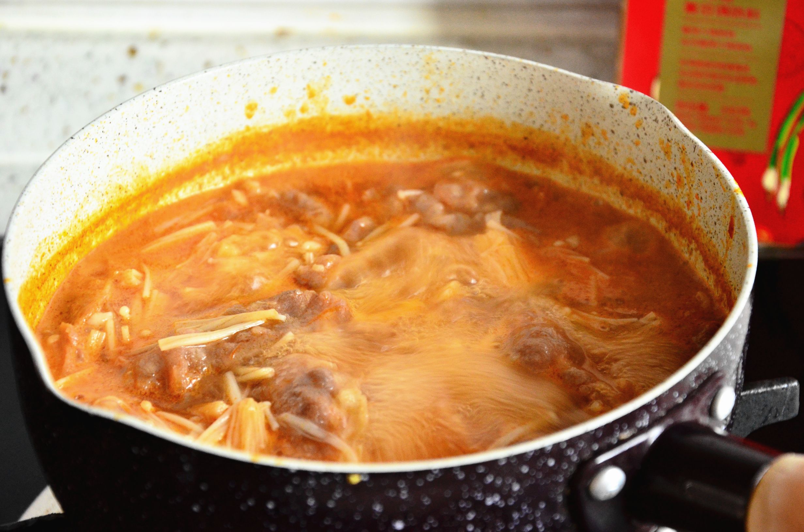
The bubbling soup, length end to end in centimeters?
18.2
